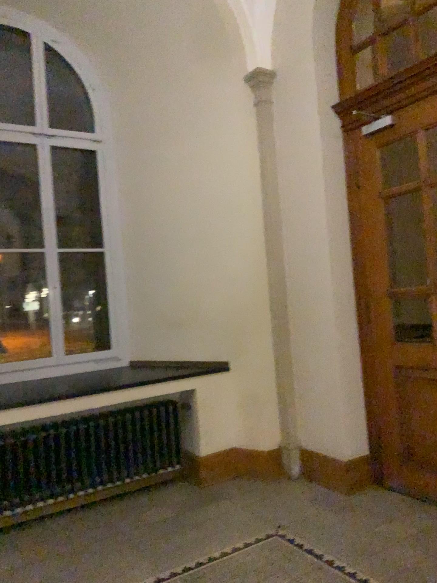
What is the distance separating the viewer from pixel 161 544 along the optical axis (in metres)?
2.92

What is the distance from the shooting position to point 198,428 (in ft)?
13.0

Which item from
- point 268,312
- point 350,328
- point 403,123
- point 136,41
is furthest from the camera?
point 136,41

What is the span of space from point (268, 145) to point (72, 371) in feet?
8.54

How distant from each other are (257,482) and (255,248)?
72.4 inches

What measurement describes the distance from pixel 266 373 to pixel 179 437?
874 millimetres

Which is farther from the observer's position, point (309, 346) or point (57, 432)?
point (309, 346)

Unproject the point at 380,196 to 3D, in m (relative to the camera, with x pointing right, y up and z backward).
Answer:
(1.16, 0.64, -3.49)

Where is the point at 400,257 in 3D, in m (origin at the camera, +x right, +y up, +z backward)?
(1.29, 0.20, -3.44)

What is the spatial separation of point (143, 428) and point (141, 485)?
1.47 ft

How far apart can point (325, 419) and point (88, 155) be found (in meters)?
3.24

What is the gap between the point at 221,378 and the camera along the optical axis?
4.03 metres

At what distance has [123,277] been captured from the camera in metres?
4.70

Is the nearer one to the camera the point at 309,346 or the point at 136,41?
the point at 309,346

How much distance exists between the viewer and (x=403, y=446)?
11.2 feet

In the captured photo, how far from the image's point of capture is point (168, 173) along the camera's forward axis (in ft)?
14.6

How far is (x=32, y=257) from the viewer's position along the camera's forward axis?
433 centimetres

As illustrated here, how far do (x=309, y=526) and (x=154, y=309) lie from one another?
7.52 feet

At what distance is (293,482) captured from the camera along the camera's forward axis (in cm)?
371

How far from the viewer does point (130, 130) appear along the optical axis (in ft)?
15.3

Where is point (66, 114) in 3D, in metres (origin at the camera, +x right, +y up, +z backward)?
(-1.43, 1.62, -4.61)

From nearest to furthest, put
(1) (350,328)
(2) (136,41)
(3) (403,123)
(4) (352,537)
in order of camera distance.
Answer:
(4) (352,537), (3) (403,123), (1) (350,328), (2) (136,41)

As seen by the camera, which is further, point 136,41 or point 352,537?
point 136,41
